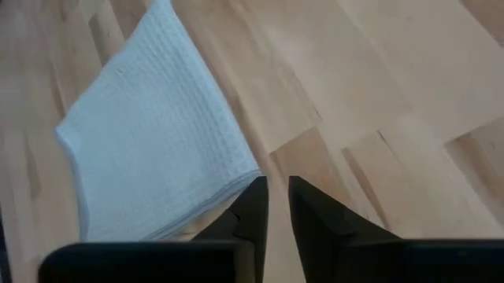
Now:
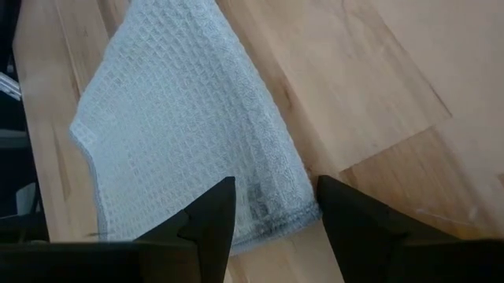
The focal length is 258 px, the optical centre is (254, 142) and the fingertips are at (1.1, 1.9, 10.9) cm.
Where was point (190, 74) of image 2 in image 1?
[174, 92]
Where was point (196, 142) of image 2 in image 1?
[176, 138]
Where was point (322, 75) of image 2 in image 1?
[260, 98]
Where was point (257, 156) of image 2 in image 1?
[221, 144]
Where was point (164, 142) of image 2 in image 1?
[148, 140]
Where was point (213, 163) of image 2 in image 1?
[189, 152]
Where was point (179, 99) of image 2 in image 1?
[164, 108]
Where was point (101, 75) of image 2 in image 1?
[98, 89]
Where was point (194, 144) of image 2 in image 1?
[175, 139]
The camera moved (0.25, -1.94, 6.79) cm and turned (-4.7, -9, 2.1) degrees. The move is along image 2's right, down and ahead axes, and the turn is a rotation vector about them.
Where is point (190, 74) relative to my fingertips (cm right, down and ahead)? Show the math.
Same point in image 1: (174, 92)
Lens distortion: small
Without the rotation = (174, 92) rotated by (4.7, 9, -2.1) degrees = (214, 74)
Parallax in x = 214 − 190 = 24 px
Pixels from centre = 214 − 254 = -40 px
Depth = (focal length × move right − pixels from centre × move ahead) / parallax = (258 × 0.25 − (-40) × 6.79) / 24 = (64.5 − (-271.6)) / 24 = 336.1 / 24 = 14.0 cm
Right of the camera = (x − centre x) × depth / focal length = (190 − 254) × 14.0 / 258 = -3.5 cm
Down from the camera = (y − centre y) × depth / focal length = (74 − 142) × 14.0 / 258 = -3.7 cm
From the fingertips = (right, down, depth) − fingertips = (-3.5, -3.7, 14.0) − (1.1, 1.9, 10.9) = (-4.6, -5.6, 3.1) cm
Between the fingers? no
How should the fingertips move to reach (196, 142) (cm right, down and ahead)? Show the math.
Same point in image 1: (176, 138)
Lens distortion: small
Without the rotation = (176, 138) rotated by (4.7, 9, -2.1) degrees = (218, 119)
Parallax in y = 119 − 142 = -23 px
Pixels from centre = 119 − 142 = -23 px
Depth = (focal length × move down − pixels from centre × move ahead) / parallax = (258 × (-1.94) − (-23) × 6.79) / (-23) = (-500.52 − (-156.17)) / (-23) = -344.35 / (-23) = 15.0 cm
Right of the camera = (x − centre x) × depth / focal length = (196 − 254) × 15.0 / 258 = -3.4 cm
Down from the camera = (y − centre y) × depth / focal length = (142 − 142) × 15.0 / 258 = 0.0 cm
From the fingertips = (right, down, depth) − fingertips = (-3.4, 0.0, 15.0) − (1.1, 1.9, 10.9) = (-4.5, -1.9, 4.1) cm
Between the fingers? no
